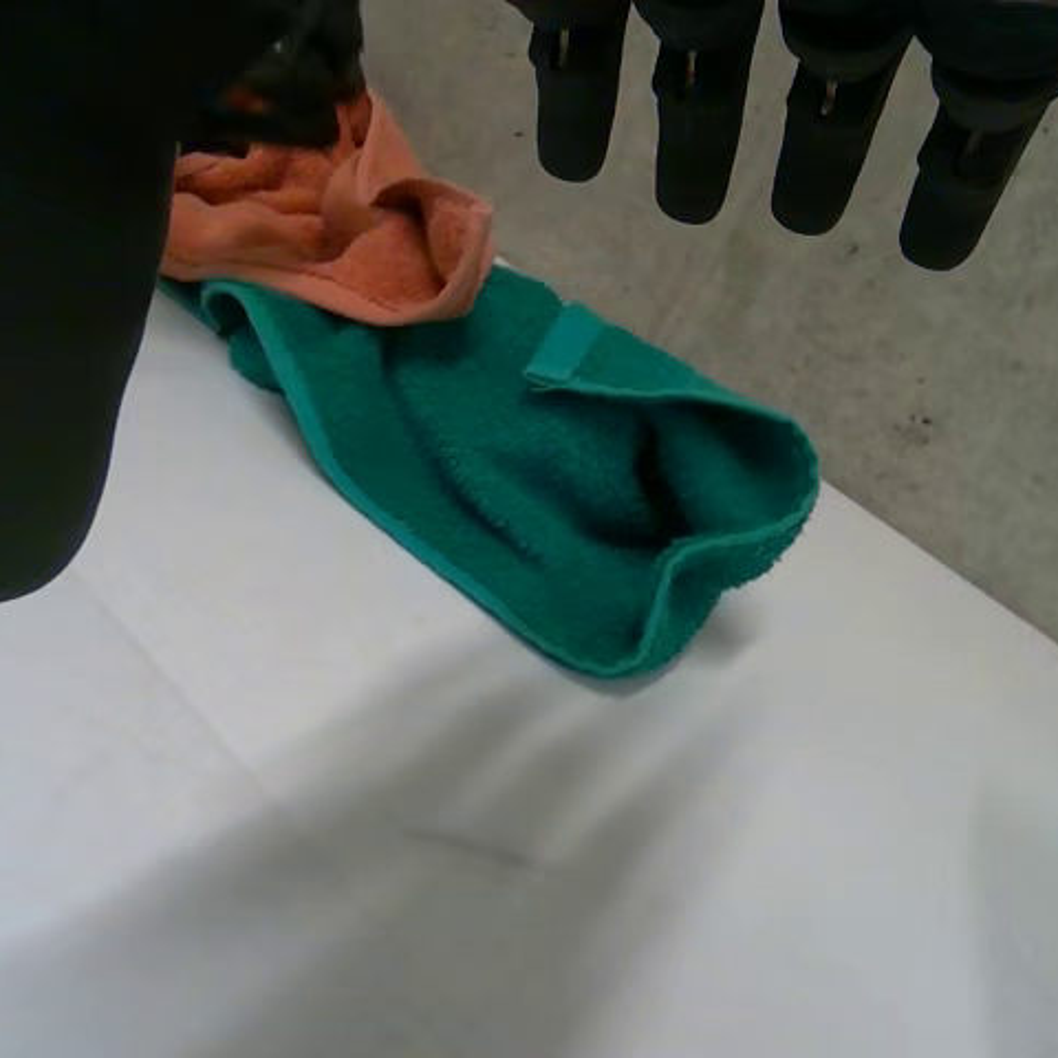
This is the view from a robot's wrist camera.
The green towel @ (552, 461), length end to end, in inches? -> About 10.1 inches.
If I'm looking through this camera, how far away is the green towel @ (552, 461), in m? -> It's about 0.357 metres away.
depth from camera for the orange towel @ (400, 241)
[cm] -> Approximately 38.9 centimetres.
